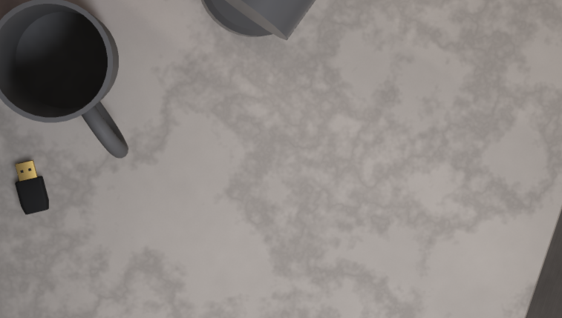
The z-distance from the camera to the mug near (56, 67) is 63.9 centimeters.
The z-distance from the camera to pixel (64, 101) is 64.2 centimeters.
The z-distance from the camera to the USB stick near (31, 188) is 64.2 centimeters.
